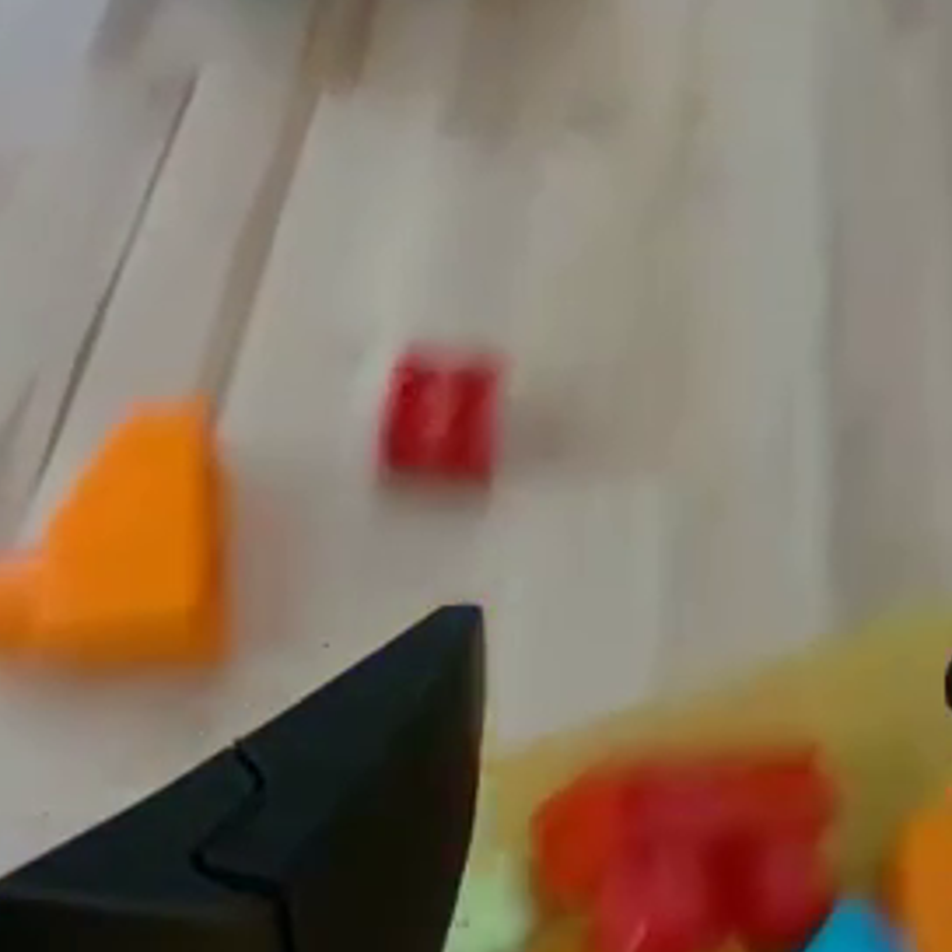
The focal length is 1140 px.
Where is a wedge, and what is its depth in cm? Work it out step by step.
Pixel: (113, 547)
Edges: (96, 449), (96, 673)
Size in the image = 673 - 449 = 224 px
Physical size: about 5.6 cm
Distance from the camera = focal length * physical size / size in the image = 1140 * 5.6 / 224 = 28.5 cm
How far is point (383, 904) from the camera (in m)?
0.08
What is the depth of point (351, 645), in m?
0.30
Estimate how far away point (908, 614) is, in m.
0.31
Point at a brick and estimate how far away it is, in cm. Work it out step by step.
Pixel: (439, 414)
Edges: (436, 479), (443, 346)
Size in the image = sqrt((443 - 436)^2 + (479 - 346)^2) = 133 px
Physical size: about 3.8 cm
Distance from the camera = focal length * physical size / size in the image = 1140 * 3.8 / 133 = 32.6 cm
